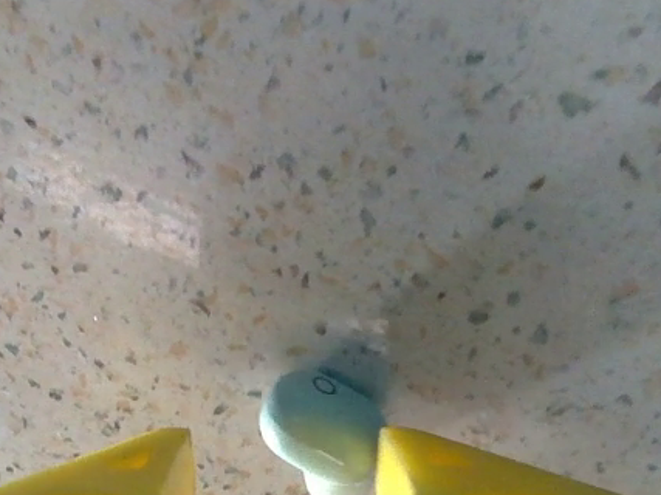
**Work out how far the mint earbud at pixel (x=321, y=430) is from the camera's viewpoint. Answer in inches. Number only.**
3.7

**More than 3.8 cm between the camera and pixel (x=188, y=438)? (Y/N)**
Y

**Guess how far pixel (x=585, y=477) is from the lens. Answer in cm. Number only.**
10.8

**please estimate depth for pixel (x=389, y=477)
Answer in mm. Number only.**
86

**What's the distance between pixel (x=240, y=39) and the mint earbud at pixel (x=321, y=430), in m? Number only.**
0.060

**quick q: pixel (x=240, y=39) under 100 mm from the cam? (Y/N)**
Y

